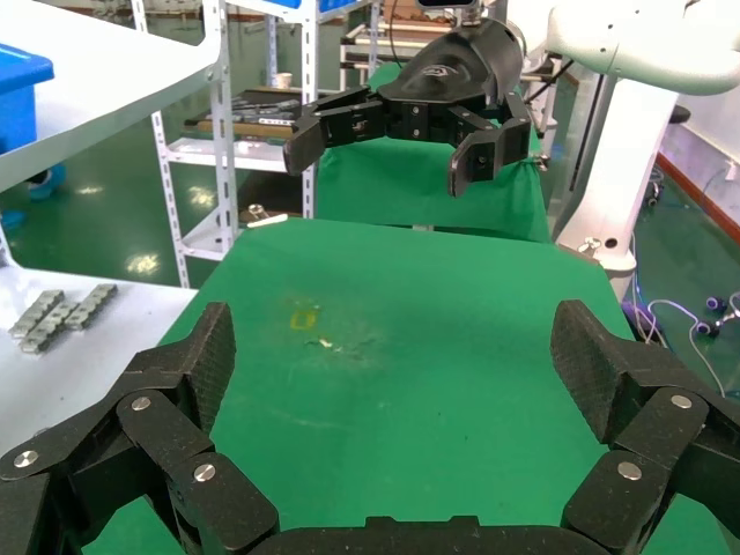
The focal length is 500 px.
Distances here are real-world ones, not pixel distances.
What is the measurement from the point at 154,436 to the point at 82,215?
287.7 centimetres

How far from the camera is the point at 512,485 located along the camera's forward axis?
0.480m

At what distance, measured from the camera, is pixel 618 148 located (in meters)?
1.776

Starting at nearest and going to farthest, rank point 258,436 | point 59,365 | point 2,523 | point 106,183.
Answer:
point 2,523, point 258,436, point 59,365, point 106,183

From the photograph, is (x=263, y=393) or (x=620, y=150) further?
(x=620, y=150)

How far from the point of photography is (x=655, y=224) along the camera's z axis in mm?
3016

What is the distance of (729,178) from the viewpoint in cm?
301.4

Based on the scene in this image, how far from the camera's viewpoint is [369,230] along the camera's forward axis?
2.882ft

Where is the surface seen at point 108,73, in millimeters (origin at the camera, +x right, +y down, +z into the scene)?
(-309, -241, 583)

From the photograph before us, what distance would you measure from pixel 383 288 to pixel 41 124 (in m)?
0.459

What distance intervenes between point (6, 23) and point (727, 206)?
11.441ft

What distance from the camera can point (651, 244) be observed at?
2.810 meters

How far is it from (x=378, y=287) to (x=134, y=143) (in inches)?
129.49

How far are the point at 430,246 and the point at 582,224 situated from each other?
127.8cm

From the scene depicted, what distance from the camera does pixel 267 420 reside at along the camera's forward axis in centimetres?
51.9

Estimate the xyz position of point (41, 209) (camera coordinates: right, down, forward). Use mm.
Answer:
(-1734, -357, 2591)

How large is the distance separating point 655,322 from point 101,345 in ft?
7.074

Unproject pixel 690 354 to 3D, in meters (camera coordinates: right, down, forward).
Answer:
(1.299, 0.313, 2.056)

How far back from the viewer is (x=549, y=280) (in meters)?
0.781

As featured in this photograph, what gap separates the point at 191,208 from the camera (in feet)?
8.647

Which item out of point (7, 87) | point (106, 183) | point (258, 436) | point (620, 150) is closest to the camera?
point (7, 87)

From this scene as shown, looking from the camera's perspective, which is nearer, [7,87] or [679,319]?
[7,87]

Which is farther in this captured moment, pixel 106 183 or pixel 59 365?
pixel 106 183
